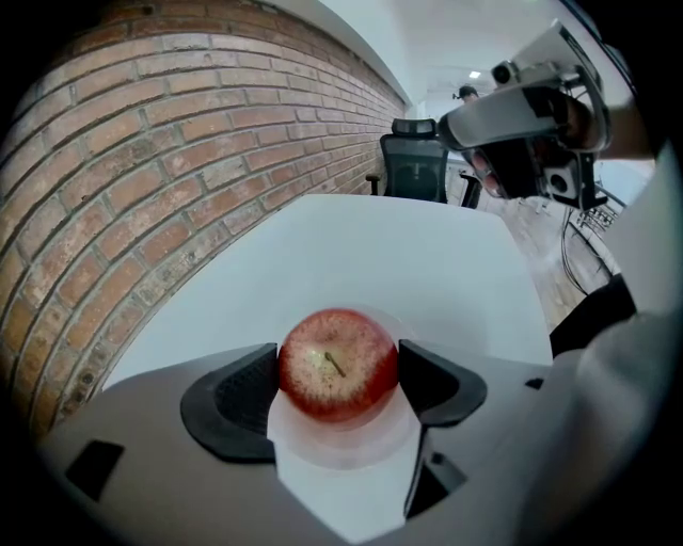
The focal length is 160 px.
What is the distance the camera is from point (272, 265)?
0.298 m

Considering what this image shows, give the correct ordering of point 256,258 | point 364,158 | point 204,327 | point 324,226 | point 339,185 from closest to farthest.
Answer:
point 204,327, point 256,258, point 324,226, point 339,185, point 364,158

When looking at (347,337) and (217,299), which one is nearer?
(347,337)

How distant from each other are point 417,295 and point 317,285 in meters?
0.154

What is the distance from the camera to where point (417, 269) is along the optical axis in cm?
25.5

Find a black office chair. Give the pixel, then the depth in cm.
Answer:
(415,164), 90.8 cm

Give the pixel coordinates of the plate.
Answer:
[345, 447]

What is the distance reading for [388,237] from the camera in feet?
1.067

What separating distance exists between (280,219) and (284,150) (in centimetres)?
20.6

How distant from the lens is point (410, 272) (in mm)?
252

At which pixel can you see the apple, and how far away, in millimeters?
[337,363], 65 millimeters

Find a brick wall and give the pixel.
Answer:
(160, 160)

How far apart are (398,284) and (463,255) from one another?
15.7 centimetres

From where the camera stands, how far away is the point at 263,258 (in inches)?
12.31

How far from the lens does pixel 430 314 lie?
194mm

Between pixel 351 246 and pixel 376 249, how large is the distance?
0.048m

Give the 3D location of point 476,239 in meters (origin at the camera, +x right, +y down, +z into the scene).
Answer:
(0.297, -0.072, 0.291)

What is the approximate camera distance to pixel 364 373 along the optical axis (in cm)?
6.4

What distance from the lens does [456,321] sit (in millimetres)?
181

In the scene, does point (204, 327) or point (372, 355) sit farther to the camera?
point (204, 327)

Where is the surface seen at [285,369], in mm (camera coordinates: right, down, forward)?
(-28, 48, 70)
